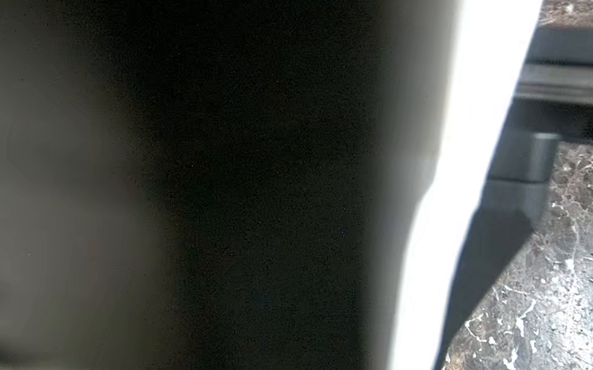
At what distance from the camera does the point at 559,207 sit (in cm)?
34.6

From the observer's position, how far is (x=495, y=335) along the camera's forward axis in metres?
0.31

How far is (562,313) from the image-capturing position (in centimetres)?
30.7

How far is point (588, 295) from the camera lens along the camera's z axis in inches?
12.17

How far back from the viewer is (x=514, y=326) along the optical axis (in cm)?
31.0

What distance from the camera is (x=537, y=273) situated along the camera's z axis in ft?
1.06
